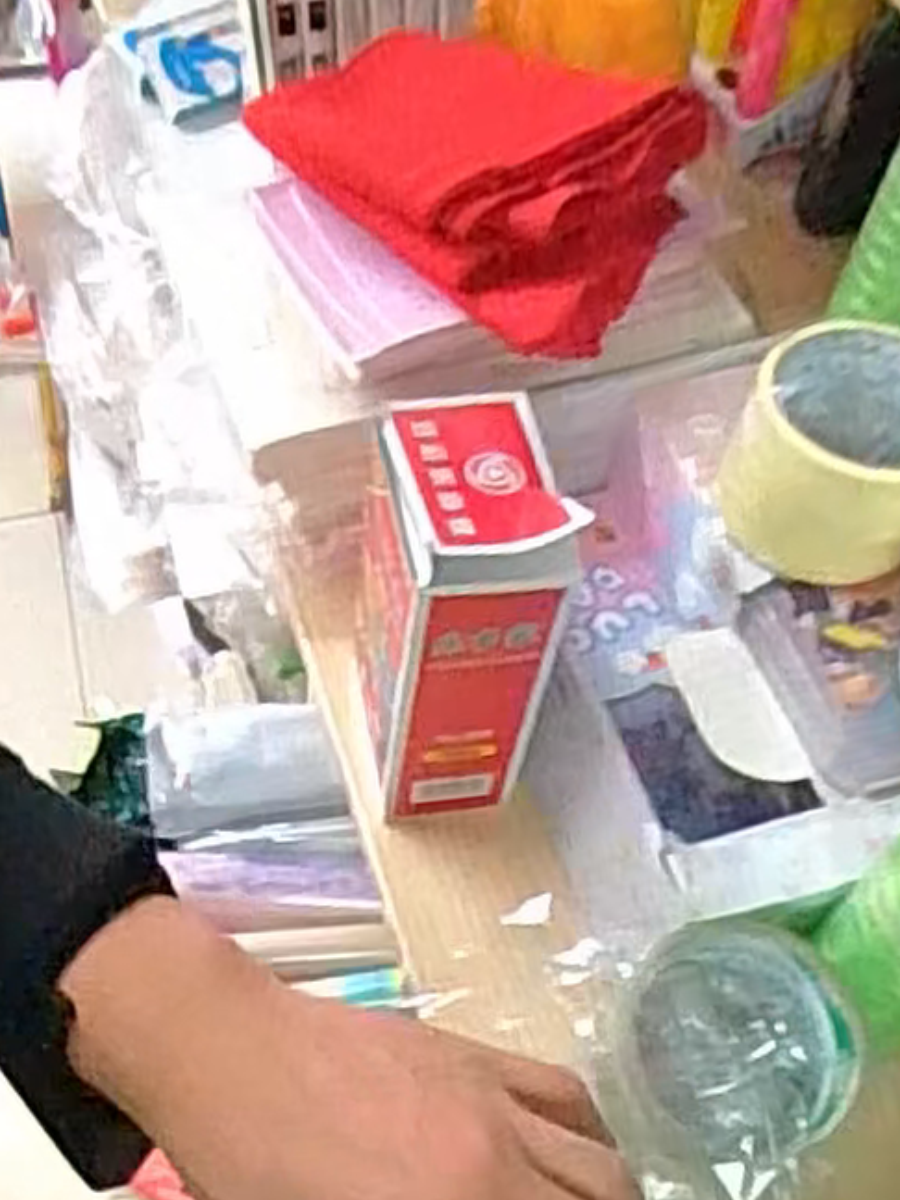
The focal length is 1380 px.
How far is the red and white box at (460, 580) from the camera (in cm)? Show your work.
Opposite edges: (482, 395), (460, 812)
Actual size: about 17.9 cm
Size in pixels = sqrt((482 - 460)^2 + (812 - 395)^2) = 418 px
Distance from the camera = focal length * actual size / size in pixels = 1380 * 17.9 / 418 = 59.1 cm
